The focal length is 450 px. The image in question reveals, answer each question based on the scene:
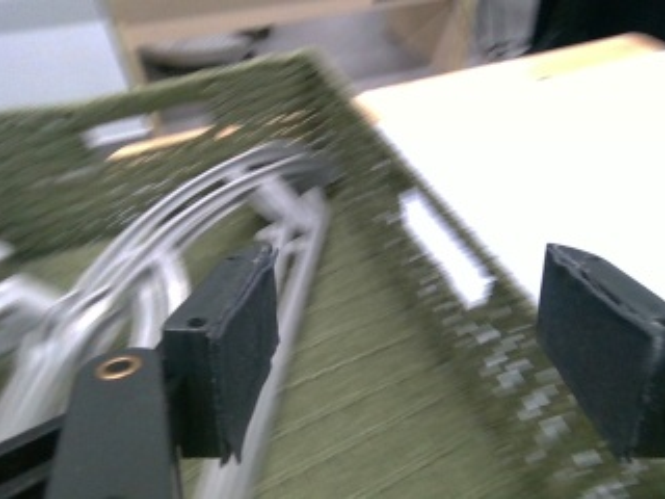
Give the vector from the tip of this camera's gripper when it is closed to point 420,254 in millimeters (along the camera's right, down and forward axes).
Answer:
(36, -4, 156)

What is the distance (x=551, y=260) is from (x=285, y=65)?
0.293 metres

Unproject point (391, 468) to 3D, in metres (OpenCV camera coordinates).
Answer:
(0.033, 0.120, 0.244)

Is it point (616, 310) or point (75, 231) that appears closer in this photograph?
point (616, 310)

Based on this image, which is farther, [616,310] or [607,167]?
[607,167]

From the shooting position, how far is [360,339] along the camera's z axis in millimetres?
299

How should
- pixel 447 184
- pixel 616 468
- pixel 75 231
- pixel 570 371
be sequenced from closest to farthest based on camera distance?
1. pixel 570 371
2. pixel 616 468
3. pixel 75 231
4. pixel 447 184

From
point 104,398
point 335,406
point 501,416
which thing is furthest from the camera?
point 335,406

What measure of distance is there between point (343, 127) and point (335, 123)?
0.054ft

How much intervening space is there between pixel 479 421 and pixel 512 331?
0.086 metres

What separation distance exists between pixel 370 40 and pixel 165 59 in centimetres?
89.1

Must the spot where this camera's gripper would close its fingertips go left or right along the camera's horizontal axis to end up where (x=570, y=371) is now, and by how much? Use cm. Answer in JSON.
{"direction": "right", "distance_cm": 3.0}

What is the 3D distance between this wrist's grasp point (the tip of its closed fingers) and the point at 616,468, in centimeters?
12.7

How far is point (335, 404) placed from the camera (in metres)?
0.270

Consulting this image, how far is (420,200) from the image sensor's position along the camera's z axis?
9.66 inches

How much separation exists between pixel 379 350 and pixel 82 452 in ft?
0.824

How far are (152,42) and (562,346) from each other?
1459mm

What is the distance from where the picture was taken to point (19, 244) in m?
0.345

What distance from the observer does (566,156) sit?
441mm

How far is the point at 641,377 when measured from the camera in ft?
0.218

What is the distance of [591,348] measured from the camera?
8.0 cm

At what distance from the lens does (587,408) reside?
0.081 m

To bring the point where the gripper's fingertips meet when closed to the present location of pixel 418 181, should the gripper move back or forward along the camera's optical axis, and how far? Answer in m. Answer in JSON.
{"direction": "forward", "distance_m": 0.129}

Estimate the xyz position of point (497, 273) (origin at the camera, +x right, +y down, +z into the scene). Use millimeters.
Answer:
(74, 11, 197)

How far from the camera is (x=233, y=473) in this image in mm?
245

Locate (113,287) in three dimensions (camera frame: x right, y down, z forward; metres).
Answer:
(-0.124, 0.022, 0.265)

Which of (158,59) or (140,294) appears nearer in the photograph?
(140,294)
